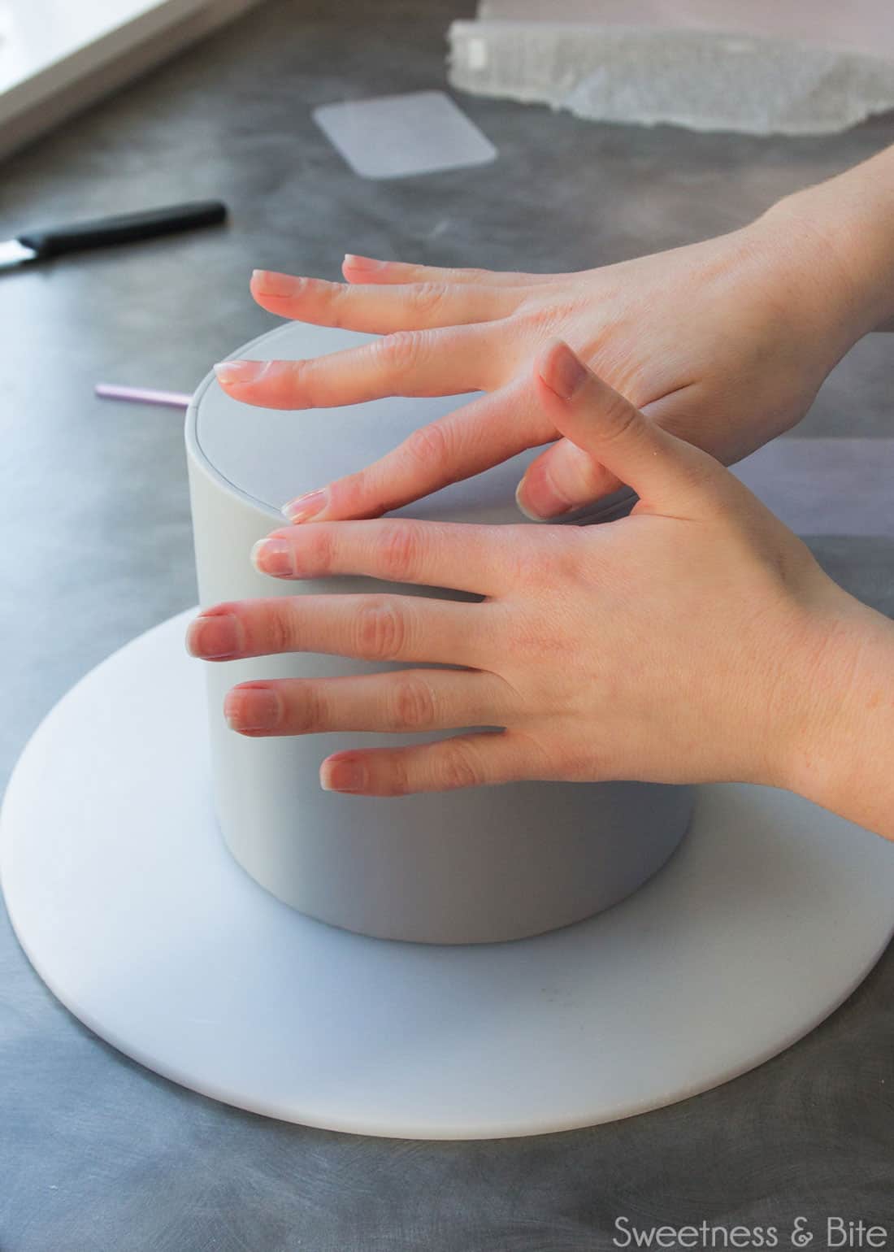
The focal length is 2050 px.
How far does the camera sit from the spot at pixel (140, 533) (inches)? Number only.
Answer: 26.6
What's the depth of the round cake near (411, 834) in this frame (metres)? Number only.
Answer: 0.480
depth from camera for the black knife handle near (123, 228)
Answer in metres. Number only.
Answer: 0.854
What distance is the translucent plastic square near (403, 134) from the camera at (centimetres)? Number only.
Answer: 95.5
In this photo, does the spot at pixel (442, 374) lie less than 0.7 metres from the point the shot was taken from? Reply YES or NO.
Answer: YES.
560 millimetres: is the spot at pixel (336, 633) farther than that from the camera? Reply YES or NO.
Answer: NO.
